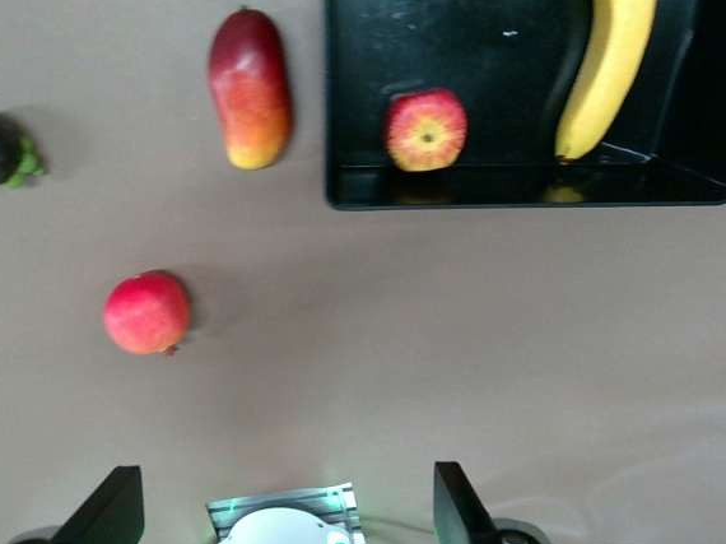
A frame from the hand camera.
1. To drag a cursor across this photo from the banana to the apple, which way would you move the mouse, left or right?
left
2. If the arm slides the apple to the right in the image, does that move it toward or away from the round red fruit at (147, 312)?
away from
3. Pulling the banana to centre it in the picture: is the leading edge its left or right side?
left
